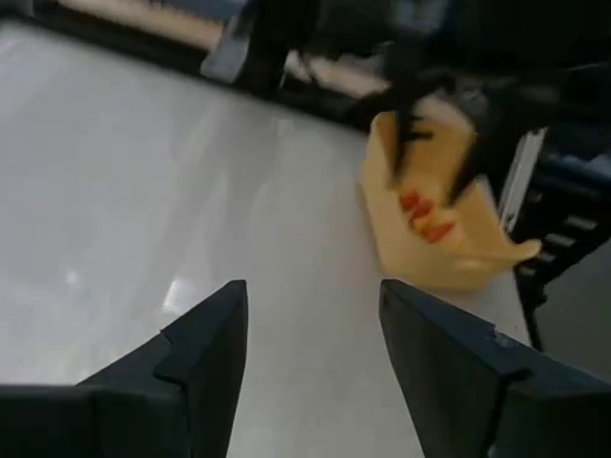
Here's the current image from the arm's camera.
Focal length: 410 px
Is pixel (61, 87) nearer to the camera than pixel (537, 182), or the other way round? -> Pixel (61, 87).
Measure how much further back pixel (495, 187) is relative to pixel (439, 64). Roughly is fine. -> 14 inches.
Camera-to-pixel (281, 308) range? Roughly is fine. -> 15 inches.
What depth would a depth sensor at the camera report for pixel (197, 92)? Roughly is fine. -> 22 inches.
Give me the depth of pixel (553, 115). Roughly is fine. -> 9 inches.
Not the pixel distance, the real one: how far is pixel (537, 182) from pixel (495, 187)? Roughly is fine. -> 4 inches.
